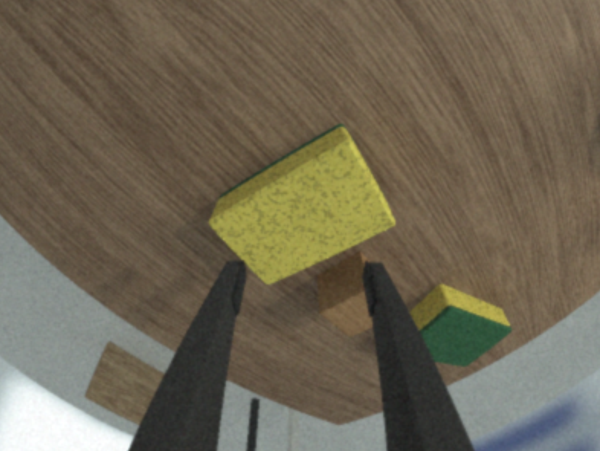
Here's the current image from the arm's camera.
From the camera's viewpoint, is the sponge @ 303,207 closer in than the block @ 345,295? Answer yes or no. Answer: Yes.
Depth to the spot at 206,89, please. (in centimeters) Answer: ~16.5 centimeters.
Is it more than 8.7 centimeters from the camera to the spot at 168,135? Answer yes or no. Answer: Yes.
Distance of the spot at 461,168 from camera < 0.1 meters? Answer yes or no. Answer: No.
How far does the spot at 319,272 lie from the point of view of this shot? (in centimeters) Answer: ~24.8 centimeters.
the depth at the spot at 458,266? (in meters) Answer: ~0.247 meters.
